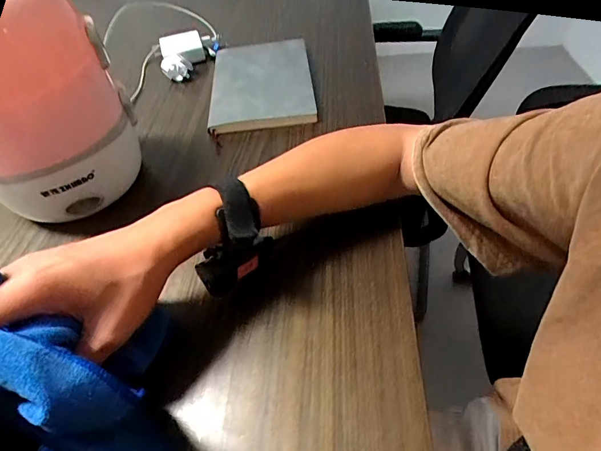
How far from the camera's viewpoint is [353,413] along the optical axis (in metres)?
0.29

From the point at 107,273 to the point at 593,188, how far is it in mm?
291

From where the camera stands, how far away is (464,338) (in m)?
1.41

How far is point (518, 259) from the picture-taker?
1.176 feet

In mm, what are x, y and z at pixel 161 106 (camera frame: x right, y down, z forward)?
(-211, -181, 606)

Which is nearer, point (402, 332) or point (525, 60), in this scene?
point (402, 332)

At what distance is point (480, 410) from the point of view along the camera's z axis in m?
0.46

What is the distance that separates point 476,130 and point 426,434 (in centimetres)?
22.3

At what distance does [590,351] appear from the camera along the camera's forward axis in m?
0.26

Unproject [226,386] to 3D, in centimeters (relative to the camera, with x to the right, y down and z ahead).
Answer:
(-5.8, 12.7, 31.4)

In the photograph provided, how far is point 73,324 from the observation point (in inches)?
10.15

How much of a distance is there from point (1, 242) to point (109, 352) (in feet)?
0.88

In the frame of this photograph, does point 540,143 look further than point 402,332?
No

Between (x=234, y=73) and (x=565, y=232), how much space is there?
485 millimetres

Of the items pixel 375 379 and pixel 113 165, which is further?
pixel 113 165

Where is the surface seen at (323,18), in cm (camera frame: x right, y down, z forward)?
(3.8, -34.6, 66.6)

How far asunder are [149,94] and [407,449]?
58.0cm

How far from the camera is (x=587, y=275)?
0.23m

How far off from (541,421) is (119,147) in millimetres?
479

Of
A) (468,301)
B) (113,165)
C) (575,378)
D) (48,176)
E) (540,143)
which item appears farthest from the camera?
(468,301)

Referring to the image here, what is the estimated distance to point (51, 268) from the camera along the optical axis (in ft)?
0.82

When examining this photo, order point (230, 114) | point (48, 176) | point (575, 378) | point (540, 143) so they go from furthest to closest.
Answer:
1. point (230, 114)
2. point (48, 176)
3. point (575, 378)
4. point (540, 143)

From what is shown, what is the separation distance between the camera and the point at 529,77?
0.66m
